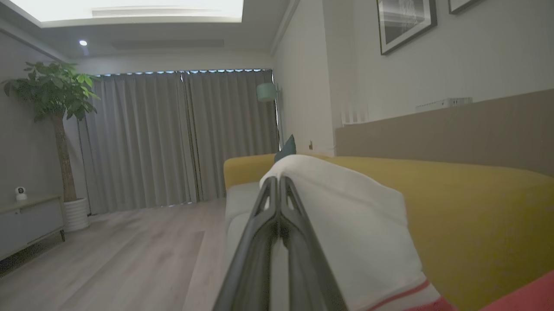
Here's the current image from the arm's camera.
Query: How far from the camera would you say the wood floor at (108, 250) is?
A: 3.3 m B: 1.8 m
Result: B
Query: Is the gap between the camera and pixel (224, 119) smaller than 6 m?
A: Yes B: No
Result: A
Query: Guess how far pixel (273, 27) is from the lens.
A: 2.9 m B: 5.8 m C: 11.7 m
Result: A
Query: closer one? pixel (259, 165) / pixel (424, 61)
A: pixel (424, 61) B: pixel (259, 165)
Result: A
